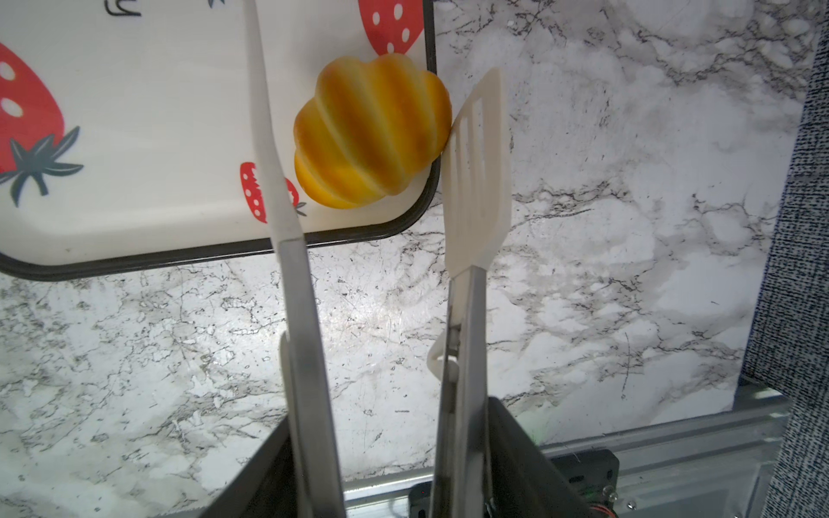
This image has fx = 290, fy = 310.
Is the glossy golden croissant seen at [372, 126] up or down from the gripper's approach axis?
up
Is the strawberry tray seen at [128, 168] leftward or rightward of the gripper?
left
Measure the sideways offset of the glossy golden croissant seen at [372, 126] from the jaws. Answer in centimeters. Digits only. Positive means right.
-1.1
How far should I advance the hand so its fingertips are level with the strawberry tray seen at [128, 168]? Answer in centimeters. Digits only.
10.9
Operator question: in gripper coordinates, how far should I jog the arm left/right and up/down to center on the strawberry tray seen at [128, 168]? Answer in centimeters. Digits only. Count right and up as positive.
[-15.6, 5.1]
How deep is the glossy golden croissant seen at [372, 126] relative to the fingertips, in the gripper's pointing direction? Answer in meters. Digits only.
0.079
